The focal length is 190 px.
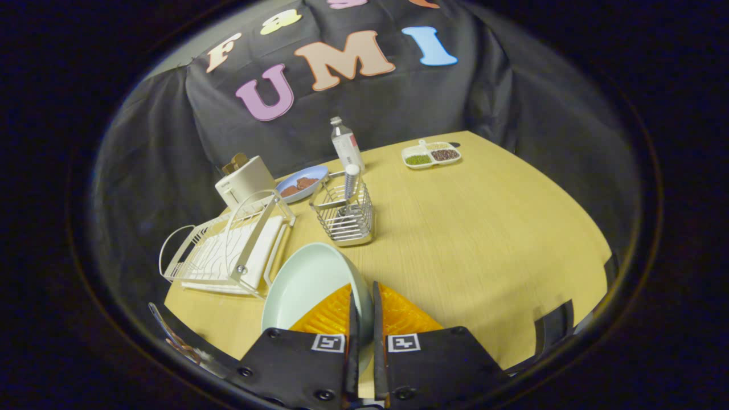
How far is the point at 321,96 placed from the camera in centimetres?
62.2

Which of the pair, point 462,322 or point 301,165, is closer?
point 462,322

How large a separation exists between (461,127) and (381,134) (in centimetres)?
34.2

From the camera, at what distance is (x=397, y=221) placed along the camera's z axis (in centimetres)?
31.2

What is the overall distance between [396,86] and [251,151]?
793 millimetres

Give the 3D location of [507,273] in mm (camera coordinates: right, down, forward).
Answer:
(163, 82, 165)

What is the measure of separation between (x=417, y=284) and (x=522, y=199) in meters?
0.246

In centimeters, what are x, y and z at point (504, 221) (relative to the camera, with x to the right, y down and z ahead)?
(20.3, 1.6, 22.7)

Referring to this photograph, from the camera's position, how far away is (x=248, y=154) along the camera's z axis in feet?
2.639

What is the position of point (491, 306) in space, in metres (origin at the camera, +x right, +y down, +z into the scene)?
(0.130, 0.115, 0.142)

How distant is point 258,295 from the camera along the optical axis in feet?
0.768

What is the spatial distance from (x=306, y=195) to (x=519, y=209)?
0.494 metres

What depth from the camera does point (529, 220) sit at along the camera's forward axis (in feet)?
0.676

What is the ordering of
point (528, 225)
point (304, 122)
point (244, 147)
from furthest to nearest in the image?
point (244, 147), point (304, 122), point (528, 225)

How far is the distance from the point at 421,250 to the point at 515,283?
0.140 metres

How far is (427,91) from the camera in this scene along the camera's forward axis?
55.8 cm

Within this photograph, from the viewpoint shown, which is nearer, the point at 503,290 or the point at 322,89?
the point at 503,290

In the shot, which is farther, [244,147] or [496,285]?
[244,147]

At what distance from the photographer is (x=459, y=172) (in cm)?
37.6

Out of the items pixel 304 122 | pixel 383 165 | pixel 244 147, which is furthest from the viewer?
pixel 244 147

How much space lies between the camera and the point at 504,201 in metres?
0.258

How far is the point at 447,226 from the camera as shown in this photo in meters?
0.263

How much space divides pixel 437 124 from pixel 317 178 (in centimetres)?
52.7
